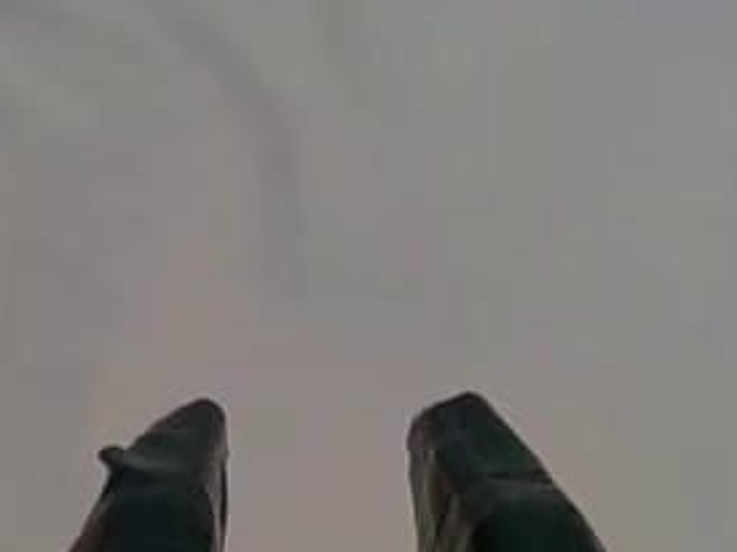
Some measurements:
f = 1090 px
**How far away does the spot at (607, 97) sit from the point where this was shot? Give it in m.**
Estimated at 0.490 m.

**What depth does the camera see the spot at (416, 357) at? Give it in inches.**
Around 16.4 in.

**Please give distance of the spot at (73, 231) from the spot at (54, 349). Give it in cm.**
It's about 6.3 cm.

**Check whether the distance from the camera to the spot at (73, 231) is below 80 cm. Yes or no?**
Yes.

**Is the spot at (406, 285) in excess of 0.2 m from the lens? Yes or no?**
Yes.

